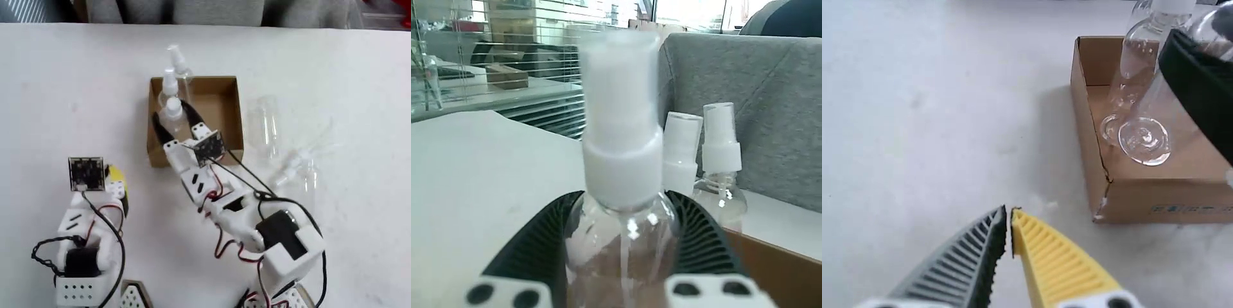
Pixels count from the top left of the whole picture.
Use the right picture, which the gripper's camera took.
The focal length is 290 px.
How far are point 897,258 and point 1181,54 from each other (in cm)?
19.3

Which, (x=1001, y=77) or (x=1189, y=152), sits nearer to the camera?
(x=1189, y=152)

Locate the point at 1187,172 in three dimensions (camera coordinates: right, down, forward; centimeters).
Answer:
(12.4, 1.4, 22.6)

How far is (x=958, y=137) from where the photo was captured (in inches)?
9.84

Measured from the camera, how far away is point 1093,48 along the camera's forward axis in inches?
10.26

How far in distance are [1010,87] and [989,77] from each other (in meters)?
0.026

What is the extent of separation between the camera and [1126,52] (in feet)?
0.622

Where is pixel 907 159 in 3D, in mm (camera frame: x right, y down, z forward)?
(-98, 3, 236)

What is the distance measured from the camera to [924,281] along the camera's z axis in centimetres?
8.4

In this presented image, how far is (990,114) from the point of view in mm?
267

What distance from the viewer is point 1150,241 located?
194mm

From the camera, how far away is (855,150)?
0.241 metres

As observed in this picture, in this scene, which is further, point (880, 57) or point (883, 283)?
point (880, 57)

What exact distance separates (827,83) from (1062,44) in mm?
252

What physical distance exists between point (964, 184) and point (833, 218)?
93 mm

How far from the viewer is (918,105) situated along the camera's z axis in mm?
273

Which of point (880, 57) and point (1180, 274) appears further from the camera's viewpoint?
point (880, 57)

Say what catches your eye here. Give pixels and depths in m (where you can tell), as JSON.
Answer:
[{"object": "box", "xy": [1097, 161], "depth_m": 0.184}, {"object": "held bottle", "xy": [1155, 123]}]
